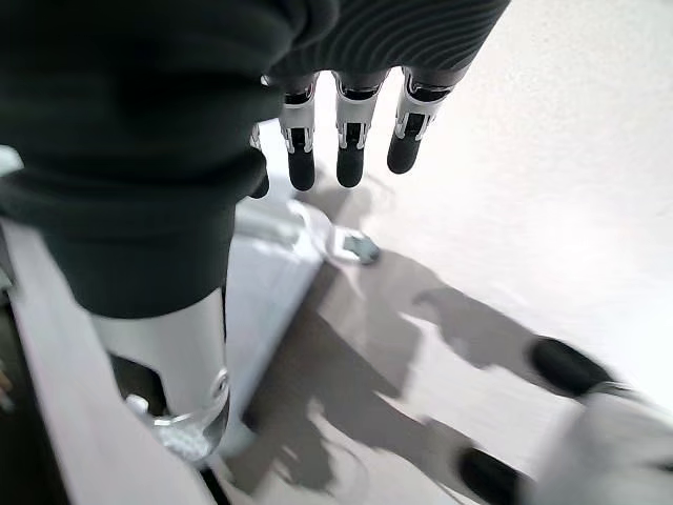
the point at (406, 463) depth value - 24.2 inches
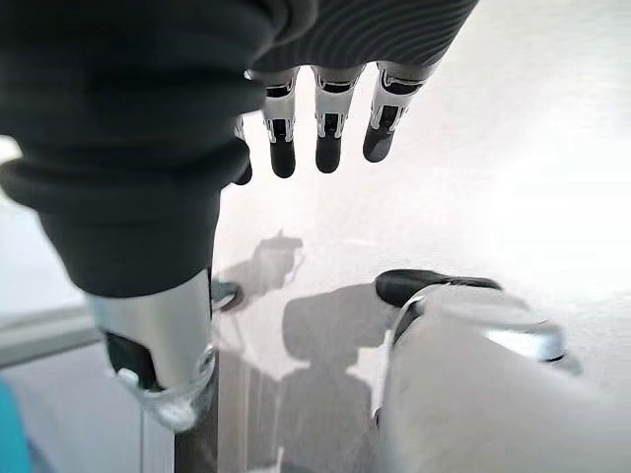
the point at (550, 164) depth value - 17.8 inches
